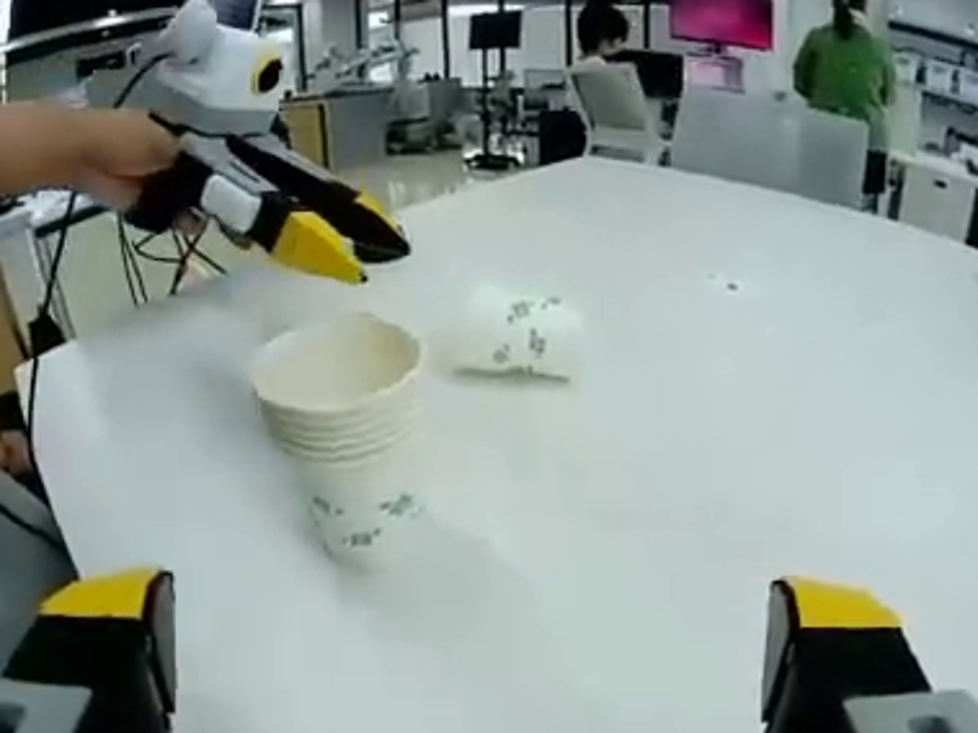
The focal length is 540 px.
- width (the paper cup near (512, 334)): 5 cm
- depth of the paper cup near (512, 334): 36 cm
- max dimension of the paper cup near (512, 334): 8 cm
